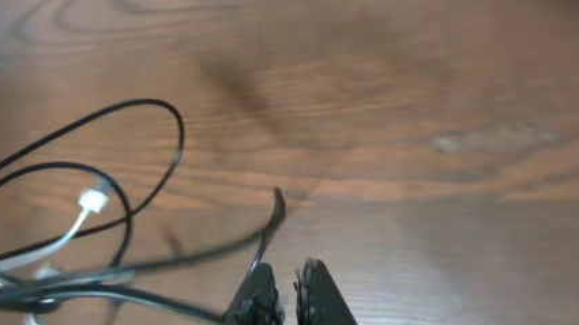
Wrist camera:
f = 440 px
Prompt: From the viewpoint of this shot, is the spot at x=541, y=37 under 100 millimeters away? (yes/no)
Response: no

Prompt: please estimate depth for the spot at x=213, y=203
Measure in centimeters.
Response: 42.7 centimeters

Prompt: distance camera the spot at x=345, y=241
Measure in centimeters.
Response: 36.7 centimeters

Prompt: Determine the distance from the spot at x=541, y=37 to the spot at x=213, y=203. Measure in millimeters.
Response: 308 millimeters

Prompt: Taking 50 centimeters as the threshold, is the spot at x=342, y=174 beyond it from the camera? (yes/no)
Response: no

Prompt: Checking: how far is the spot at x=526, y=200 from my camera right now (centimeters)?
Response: 31.4 centimeters

